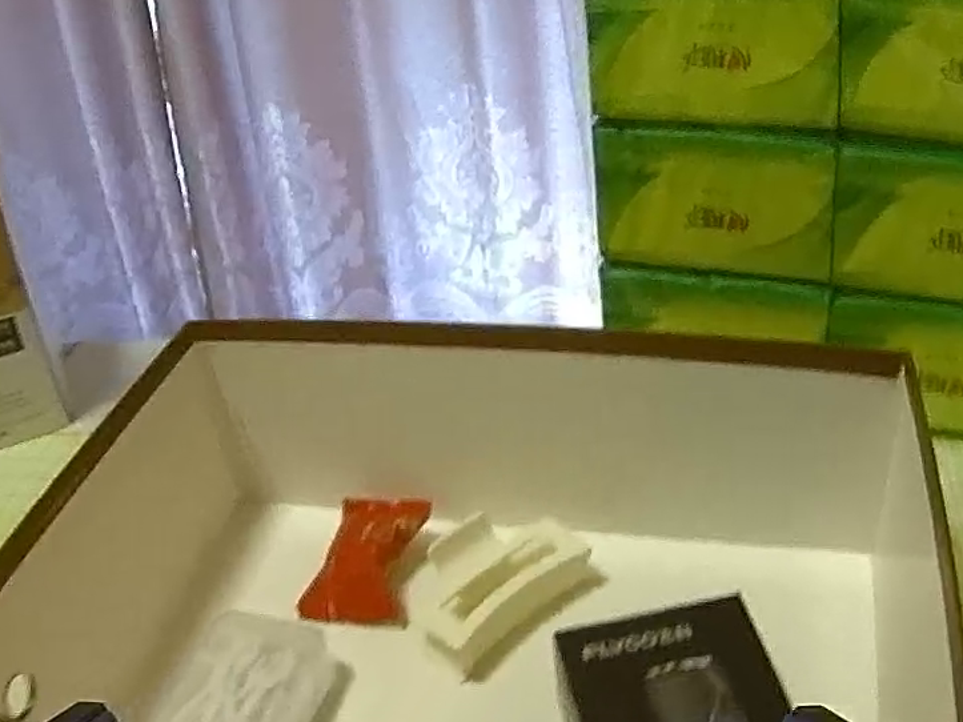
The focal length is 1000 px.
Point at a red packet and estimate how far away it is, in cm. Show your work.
Position in the image: (352, 589)
Endpoints: (346, 622), (379, 500)
Size in pixels = √((379 - 346)² + (622 - 500)²) = 126 px
Real size ≈ 6.4 cm
Depth = focal length · real size / size in pixels = 1000 · 6.4 / 126 = 50.8 cm
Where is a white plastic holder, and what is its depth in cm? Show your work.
Position in the image: (485, 584)
Endpoints: (453, 526), (531, 622)
Size in pixels = √((531 - 453)² + (622 - 526)²) = 124 px
Real size ≈ 5.7 cm
Depth = focal length · real size / size in pixels = 1000 · 5.7 / 124 = 46.0 cm
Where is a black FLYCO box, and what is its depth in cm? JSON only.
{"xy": [677, 692], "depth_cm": 36.0}
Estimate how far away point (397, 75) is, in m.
1.349
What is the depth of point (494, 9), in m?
1.261
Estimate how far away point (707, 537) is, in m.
0.480
